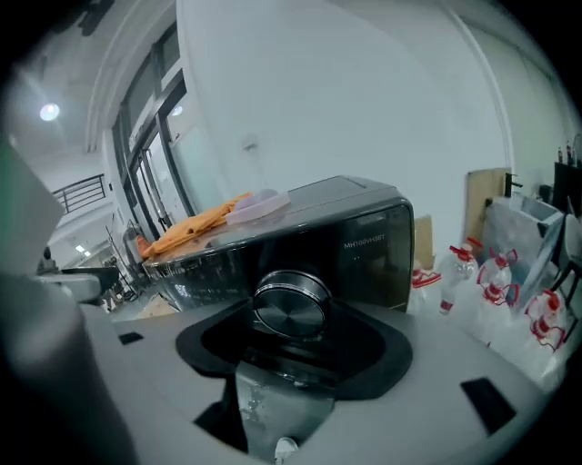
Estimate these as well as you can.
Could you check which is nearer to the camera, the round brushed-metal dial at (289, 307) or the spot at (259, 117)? the round brushed-metal dial at (289, 307)
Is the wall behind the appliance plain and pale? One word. Yes
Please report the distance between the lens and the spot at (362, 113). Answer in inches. roughly 21.5 in
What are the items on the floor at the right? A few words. Plastic bottles with red caps
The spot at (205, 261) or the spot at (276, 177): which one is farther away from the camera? the spot at (276, 177)
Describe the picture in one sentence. A wide-angle view shows a black appliance with a round metal knob, an orange cloth on top of it, and clear plastic bottles with red caps off to the right.
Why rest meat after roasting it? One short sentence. Resting lets the juices settle so the meat stays moist when cut.
